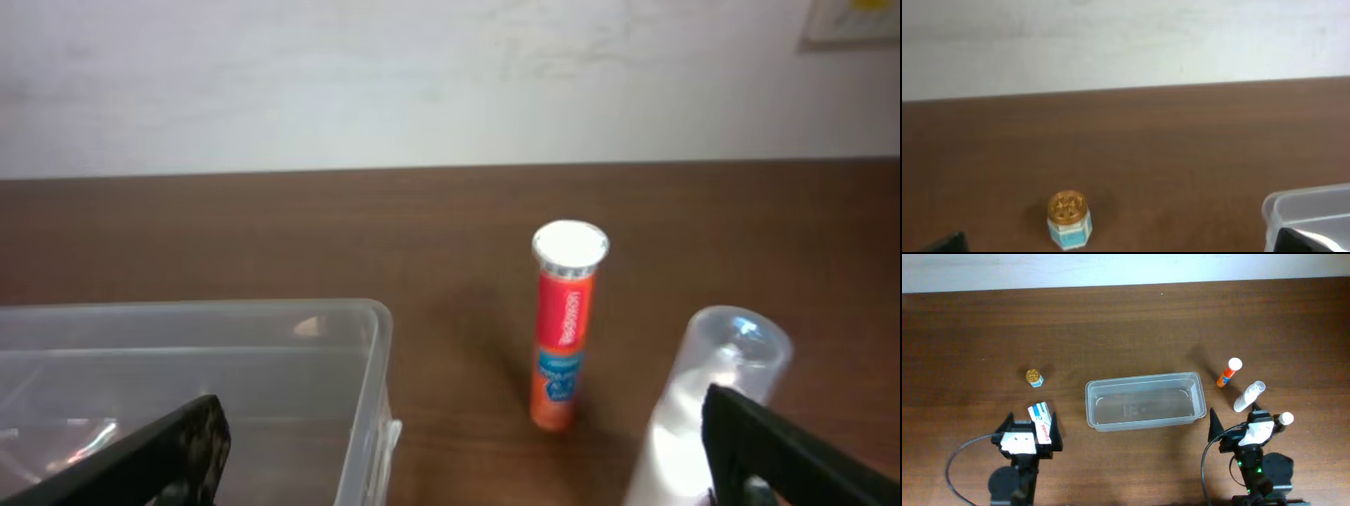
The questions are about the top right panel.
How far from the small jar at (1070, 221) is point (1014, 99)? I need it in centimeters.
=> 39.2
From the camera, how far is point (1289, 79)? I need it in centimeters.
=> 64.3
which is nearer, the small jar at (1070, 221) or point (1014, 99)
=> small jar at (1070, 221)
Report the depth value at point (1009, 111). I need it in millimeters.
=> 579
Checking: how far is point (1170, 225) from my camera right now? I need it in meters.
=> 0.345
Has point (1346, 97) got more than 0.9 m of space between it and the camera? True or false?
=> False
